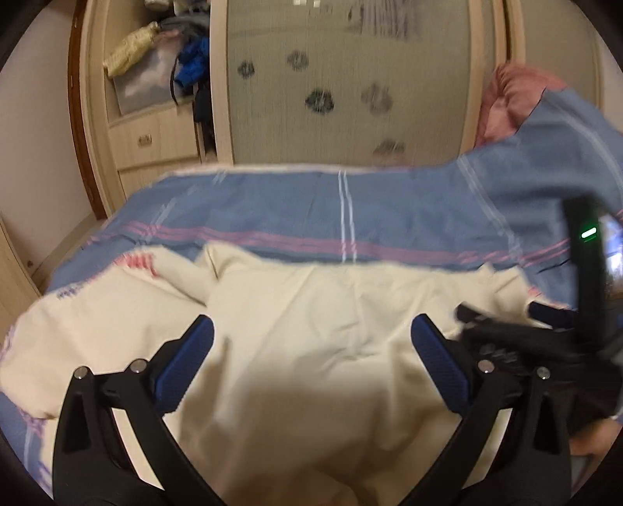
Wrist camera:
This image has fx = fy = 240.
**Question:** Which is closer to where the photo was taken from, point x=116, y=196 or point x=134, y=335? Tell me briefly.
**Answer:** Should be point x=134, y=335.

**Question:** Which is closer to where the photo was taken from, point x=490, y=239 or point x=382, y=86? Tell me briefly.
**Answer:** Should be point x=490, y=239.

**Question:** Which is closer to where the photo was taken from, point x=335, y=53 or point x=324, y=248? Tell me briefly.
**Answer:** Should be point x=324, y=248.

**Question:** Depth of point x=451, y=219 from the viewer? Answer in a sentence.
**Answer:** Its depth is about 38 cm.

